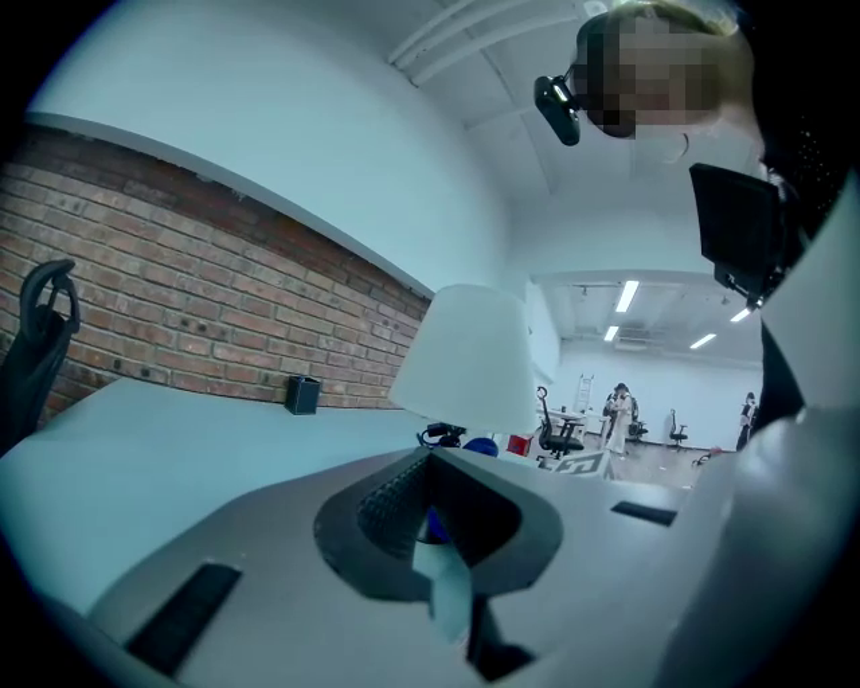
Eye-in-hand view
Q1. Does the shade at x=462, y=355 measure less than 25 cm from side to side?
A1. Yep.

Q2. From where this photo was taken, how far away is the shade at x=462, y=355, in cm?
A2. Its depth is about 22.0 cm.

